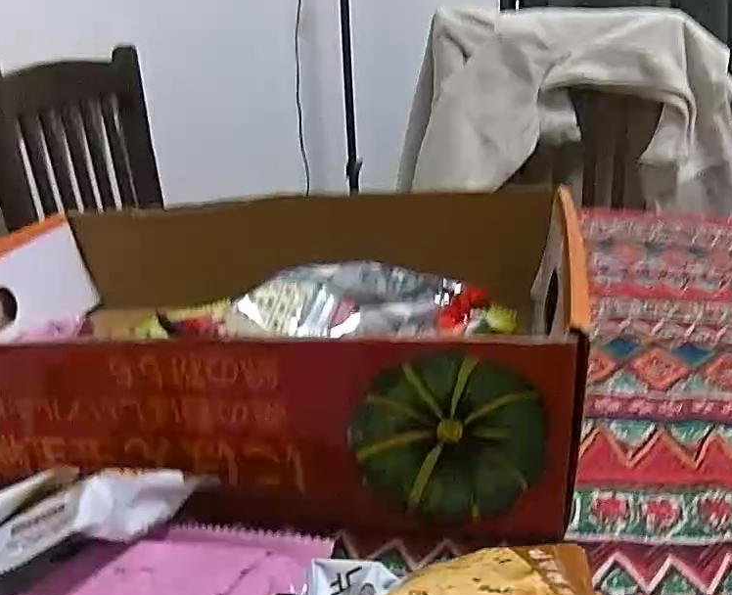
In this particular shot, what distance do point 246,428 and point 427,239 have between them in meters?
0.22

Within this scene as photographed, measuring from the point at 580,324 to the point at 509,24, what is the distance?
3.446 ft

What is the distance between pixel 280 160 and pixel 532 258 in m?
1.45

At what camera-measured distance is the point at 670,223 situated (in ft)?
1.95

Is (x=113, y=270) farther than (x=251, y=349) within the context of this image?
Yes

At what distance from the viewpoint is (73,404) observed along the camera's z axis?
0.23m

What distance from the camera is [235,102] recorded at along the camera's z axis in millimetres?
1590

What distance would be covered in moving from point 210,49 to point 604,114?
836 mm

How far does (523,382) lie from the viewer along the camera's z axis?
0.650 ft

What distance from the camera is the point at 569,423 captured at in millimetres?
200

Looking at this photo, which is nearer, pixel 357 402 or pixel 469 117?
pixel 357 402

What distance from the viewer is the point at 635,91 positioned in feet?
3.53

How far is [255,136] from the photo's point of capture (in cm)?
167.6

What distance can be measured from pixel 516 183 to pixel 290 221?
0.82m

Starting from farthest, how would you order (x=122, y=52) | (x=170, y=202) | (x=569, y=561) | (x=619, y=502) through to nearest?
(x=170, y=202) > (x=122, y=52) > (x=619, y=502) > (x=569, y=561)

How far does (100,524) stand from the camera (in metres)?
0.18

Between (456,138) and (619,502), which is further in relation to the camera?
(456,138)

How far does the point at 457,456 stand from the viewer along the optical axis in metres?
0.21

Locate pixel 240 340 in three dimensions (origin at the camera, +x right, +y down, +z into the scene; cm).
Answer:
(-3.7, 1.2, 21.1)

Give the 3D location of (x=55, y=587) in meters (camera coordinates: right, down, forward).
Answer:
(-0.086, 0.073, 0.173)

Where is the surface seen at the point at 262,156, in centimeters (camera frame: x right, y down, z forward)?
(-24.9, -34.3, 172.0)

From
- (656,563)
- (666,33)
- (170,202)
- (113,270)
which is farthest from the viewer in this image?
(170,202)

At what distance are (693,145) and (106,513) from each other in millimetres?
1101
